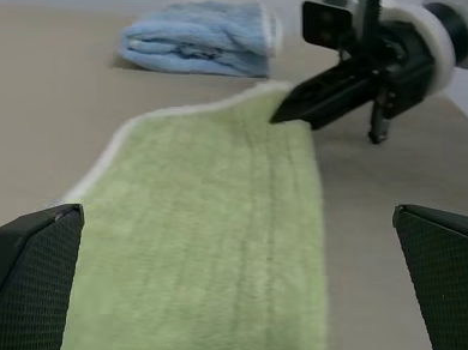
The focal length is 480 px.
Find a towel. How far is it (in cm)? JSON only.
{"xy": [222, 38], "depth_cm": 46.0}
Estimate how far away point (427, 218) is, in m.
0.091
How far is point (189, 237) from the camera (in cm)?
22.6
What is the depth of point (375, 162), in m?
0.311
